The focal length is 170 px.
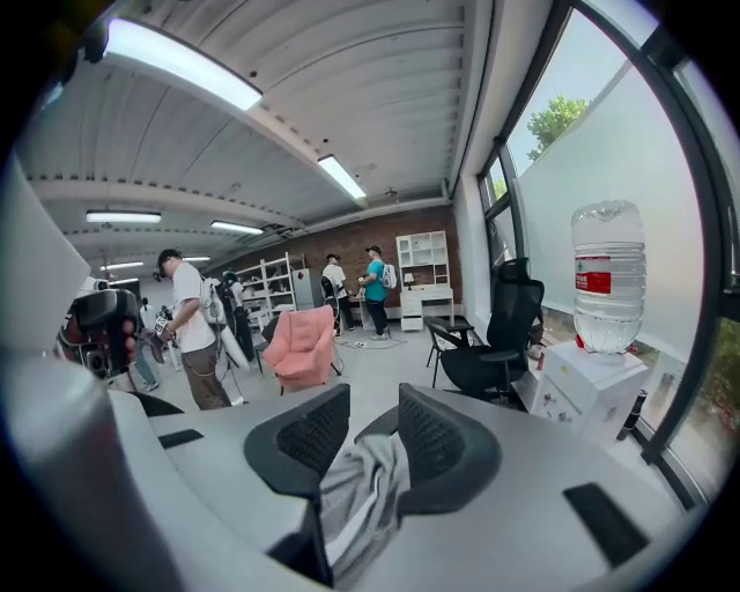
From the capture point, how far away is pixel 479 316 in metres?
2.743

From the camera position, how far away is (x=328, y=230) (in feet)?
14.914

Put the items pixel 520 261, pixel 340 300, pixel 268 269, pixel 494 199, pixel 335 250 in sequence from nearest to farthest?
pixel 520 261
pixel 494 199
pixel 340 300
pixel 335 250
pixel 268 269

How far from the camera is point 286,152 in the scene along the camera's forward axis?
1828mm

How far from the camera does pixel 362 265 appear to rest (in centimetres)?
447.4

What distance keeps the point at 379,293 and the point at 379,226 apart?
1934 mm

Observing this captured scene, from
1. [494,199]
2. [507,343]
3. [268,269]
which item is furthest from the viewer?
[268,269]

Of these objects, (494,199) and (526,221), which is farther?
(494,199)

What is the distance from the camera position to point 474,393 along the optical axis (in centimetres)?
101.2

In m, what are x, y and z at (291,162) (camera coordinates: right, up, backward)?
(-1.219, 2.075, -2.088)

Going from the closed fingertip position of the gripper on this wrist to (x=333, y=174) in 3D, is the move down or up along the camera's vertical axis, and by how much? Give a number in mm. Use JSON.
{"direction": "up", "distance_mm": 1787}

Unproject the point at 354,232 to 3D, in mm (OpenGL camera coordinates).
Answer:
(-485, 1753, -4364)

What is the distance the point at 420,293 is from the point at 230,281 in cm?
376.8

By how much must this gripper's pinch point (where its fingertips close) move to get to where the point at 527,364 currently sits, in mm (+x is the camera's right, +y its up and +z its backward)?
(1105, -406, -851)

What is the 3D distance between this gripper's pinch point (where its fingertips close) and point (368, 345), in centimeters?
320.1

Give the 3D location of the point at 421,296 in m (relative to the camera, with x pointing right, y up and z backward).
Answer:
(1.049, 0.078, -3.703)

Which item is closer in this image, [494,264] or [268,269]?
[494,264]

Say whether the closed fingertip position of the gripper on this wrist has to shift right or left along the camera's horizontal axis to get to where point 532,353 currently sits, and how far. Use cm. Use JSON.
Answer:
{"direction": "right", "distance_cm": 141.3}

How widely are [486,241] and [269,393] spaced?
13.054 ft

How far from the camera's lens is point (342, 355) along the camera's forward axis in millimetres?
2865

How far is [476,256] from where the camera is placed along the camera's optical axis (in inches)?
104.75

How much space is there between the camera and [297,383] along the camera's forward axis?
1.679 m

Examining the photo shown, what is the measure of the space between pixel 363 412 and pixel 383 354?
1.258m

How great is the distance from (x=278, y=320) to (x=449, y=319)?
3.474 metres

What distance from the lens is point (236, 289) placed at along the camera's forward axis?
8.811ft

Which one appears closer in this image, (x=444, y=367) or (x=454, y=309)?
(x=444, y=367)

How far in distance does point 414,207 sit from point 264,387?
14.758ft
